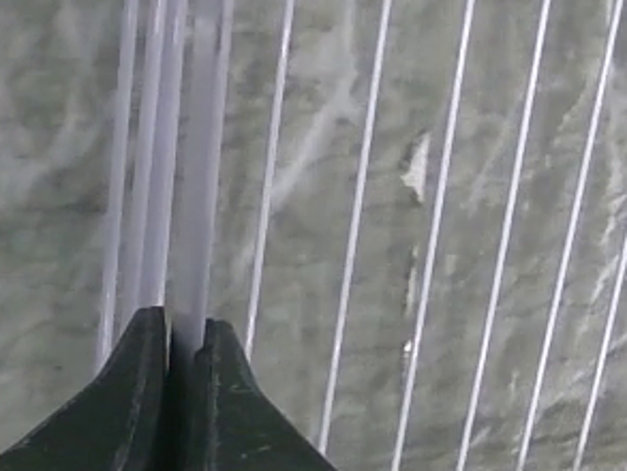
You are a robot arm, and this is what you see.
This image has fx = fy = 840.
Operator: the camera and pixel (x=274, y=56) more than 35 cm apart? True or false?
Robot: False
Operator: the camera and pixel (x=110, y=264) more than 10 cm apart? True or false?
Robot: True
Operator: the camera and pixel (x=24, y=272) more than 30 cm apart? True or false?
Robot: False
Operator: the camera and pixel (x=377, y=41) more than 40 cm apart? True or false?
Robot: False
Operator: the camera and pixel (x=315, y=457) more than 5.2 cm apart? True or false?
Robot: True
Operator: the camera and pixel (x=18, y=251) more than 9.9 cm apart? True or false?
Robot: True
Operator: Pixel (x=86, y=7) is less than 10 cm from camera, true? True or false?
Robot: False
Operator: How far do you reckon pixel (x=315, y=457) is from pixel (x=110, y=264)?
Robot: 17 cm
